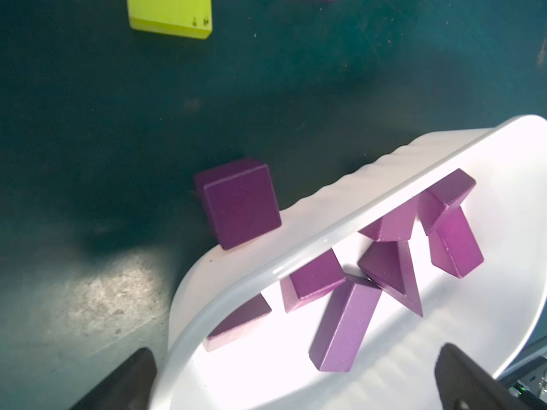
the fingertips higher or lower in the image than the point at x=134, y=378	Higher
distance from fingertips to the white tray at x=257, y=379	105 mm
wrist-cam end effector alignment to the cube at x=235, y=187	Left: 25 mm / up: 37 mm
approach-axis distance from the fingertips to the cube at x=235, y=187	43 mm
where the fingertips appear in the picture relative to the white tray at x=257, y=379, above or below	Above
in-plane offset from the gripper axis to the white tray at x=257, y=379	Left: 24 mm / down: 91 mm
